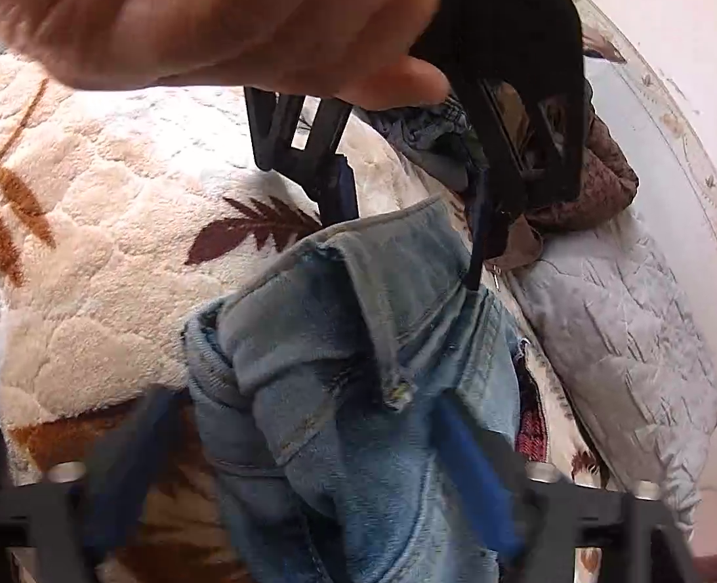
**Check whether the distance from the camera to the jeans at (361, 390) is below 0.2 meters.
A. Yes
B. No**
A

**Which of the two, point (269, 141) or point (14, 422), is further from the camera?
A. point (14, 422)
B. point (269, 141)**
B

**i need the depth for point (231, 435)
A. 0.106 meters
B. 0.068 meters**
A

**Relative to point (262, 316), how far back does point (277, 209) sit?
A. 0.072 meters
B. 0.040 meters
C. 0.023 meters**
A

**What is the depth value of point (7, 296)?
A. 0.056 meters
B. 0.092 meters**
B

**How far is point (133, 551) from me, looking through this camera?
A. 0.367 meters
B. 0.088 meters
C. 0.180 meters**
B

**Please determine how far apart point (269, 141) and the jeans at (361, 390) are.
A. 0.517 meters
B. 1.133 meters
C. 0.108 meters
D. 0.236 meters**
C

